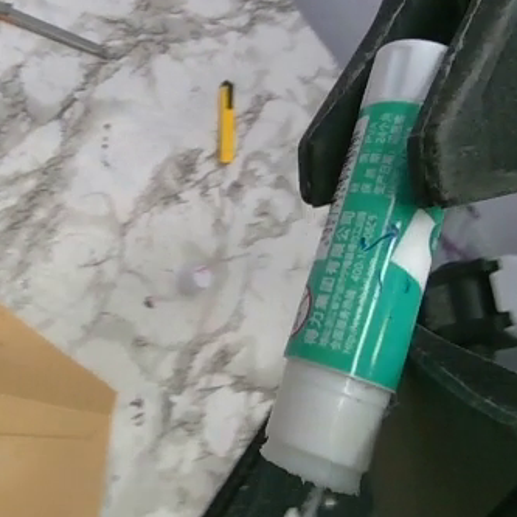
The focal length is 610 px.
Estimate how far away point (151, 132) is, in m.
0.554
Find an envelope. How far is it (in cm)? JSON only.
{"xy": [25, 489], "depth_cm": 38.0}
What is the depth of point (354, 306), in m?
0.095
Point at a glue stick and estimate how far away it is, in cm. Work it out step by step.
Position in the image: (357, 315)
Edges: (307, 481), (439, 44)
Size in pixels = √((439 − 307)² + (481 − 44)²) = 457 px
Real size ≈ 7.6 cm
Depth = focal length × real size ÷ size in pixels = 610 × 7.6 ÷ 457 = 10.1 cm
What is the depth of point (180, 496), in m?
0.444
